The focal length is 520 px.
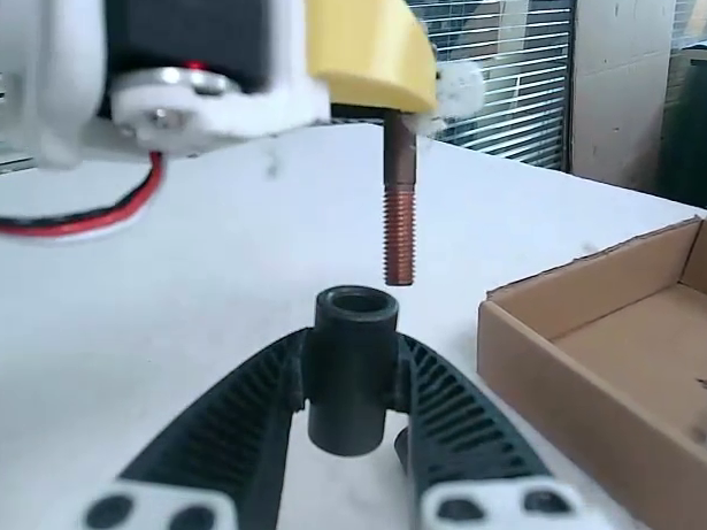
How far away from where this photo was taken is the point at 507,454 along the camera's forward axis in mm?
87

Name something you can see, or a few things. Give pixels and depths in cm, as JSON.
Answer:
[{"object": "black sleeve", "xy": [354, 371], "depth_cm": 11.7}]

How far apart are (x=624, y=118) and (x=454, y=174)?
1077mm

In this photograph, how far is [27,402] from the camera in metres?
0.222

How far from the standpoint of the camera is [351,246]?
13.05 inches

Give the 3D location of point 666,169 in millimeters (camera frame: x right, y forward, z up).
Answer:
(905, 1488, 276)

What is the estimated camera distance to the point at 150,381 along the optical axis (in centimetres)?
23.1

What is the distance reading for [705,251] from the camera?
0.910 ft

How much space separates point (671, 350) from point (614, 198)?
0.182m

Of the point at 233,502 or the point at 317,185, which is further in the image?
the point at 317,185

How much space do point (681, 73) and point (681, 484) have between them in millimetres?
1542

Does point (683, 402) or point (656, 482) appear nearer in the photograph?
point (656, 482)

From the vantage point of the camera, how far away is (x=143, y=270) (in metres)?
0.313

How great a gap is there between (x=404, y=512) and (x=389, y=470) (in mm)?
17

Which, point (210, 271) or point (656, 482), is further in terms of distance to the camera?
point (210, 271)

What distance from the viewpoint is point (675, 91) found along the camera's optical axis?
138.6 cm

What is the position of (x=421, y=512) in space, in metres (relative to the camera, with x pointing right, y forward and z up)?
(0.010, 0.076, -0.036)

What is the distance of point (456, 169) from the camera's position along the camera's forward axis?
0.451m
